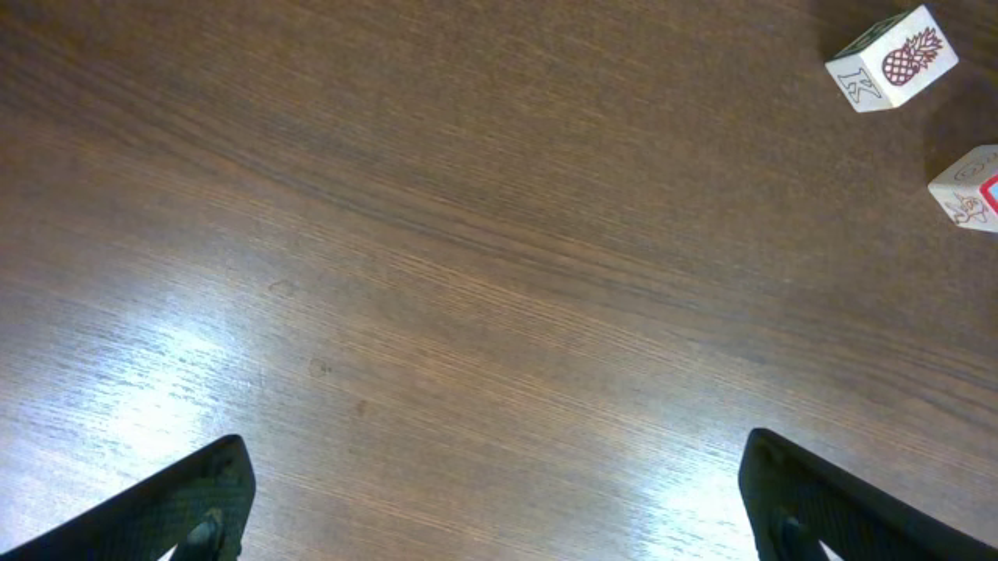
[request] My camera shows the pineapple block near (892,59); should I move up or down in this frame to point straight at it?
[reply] Up.
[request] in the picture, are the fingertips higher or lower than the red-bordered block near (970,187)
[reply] Lower.
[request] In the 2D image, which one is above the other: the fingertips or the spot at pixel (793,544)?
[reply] The fingertips.
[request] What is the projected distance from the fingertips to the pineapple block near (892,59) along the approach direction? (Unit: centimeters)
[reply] 16.7 centimeters.
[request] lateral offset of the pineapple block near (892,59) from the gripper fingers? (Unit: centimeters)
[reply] 17.1 centimeters right.
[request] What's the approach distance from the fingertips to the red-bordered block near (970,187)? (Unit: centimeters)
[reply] 15.7 centimeters.
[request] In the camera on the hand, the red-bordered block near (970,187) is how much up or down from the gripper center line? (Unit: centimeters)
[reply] 0.9 centimeters up.
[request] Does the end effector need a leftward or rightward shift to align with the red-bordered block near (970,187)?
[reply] Right.
